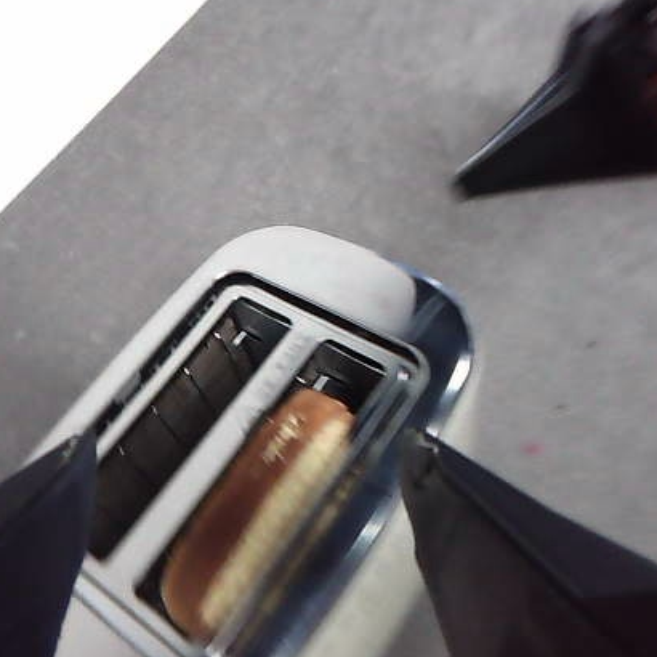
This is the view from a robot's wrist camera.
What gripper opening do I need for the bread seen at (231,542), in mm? I'd put it at 36 millimetres.
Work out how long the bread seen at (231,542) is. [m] Somewhere around 0.109 metres.
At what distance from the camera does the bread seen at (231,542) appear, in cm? Its depth is about 28.6 centimetres.
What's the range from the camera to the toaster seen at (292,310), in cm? The toaster seen at (292,310) sits about 35.9 centimetres away.
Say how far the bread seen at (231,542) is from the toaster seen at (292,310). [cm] About 12.0 centimetres apart.
